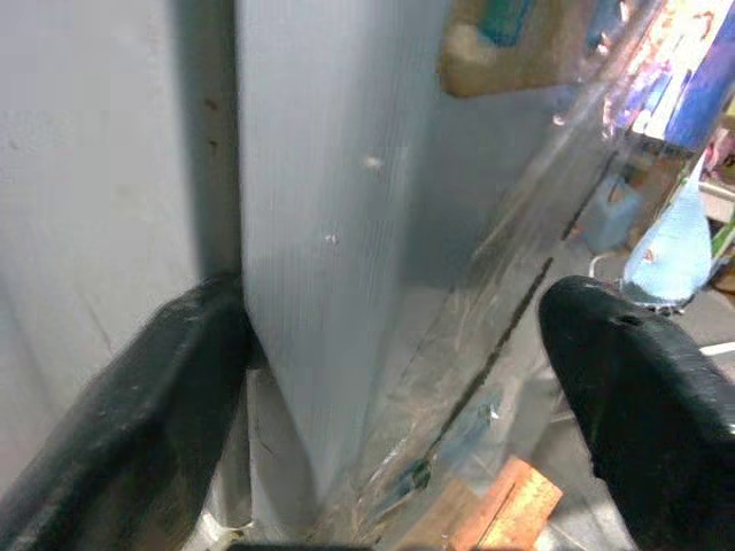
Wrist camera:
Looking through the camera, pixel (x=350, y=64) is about 5.9 cm away.
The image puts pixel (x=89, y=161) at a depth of 8.6 cm.
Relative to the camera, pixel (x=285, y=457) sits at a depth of 10.2 cm.
